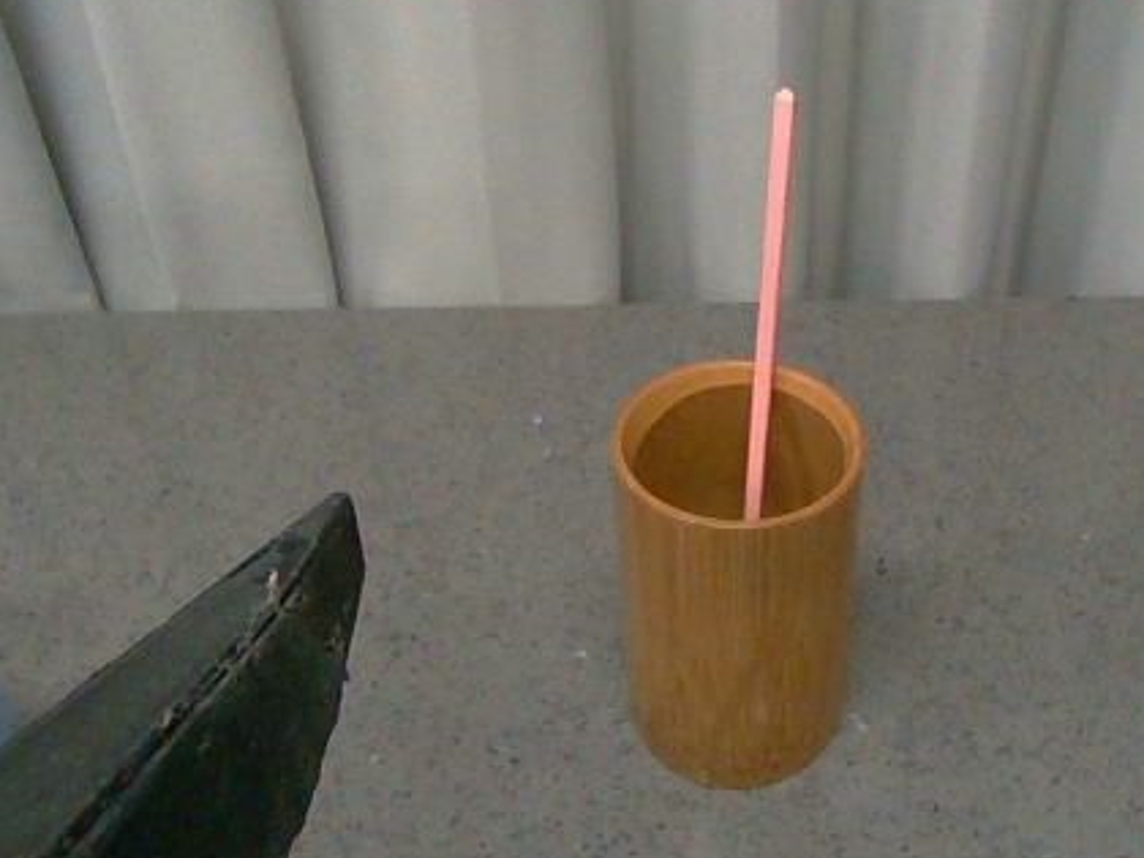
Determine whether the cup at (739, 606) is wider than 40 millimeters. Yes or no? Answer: Yes.
